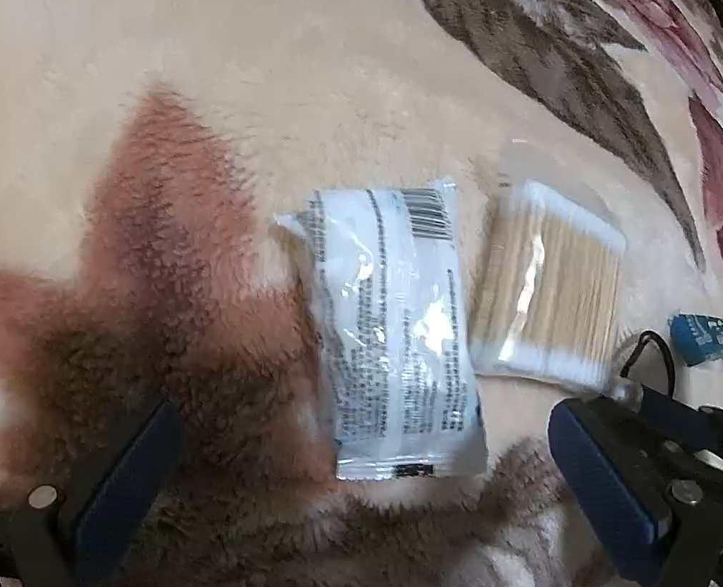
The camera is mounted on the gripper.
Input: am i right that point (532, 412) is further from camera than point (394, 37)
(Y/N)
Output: N
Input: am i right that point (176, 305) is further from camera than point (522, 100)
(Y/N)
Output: N
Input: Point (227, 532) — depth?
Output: Approximately 11.9 centimetres.
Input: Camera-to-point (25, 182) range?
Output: The camera is 11.5 centimetres from point (25, 182).
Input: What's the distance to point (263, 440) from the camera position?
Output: That's 13.2 centimetres.
